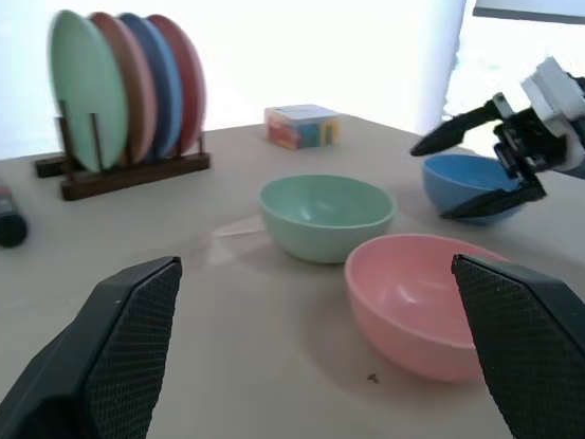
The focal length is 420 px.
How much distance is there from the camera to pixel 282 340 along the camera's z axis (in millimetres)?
297

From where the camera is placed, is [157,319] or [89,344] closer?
[89,344]

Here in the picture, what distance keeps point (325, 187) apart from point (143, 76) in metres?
0.261

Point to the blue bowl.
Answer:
(470, 185)

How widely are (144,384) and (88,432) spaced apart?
0.056 feet

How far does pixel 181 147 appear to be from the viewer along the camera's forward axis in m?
0.608

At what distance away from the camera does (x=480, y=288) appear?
9.2cm

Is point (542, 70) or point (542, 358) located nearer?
point (542, 358)

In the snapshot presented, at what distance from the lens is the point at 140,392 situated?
73 millimetres

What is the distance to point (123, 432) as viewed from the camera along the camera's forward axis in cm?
6.6

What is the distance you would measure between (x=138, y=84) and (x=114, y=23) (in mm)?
75

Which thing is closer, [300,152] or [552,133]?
[552,133]

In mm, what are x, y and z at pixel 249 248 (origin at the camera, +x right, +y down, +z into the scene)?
(-43, 29, 418)

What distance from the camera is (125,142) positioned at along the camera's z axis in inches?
21.35

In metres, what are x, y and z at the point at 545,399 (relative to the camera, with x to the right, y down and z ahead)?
(0.042, 0.030, 0.069)

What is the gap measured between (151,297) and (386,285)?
27.9 cm

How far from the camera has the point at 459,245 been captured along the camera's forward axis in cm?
33.4

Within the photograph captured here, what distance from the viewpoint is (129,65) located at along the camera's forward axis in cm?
50.5
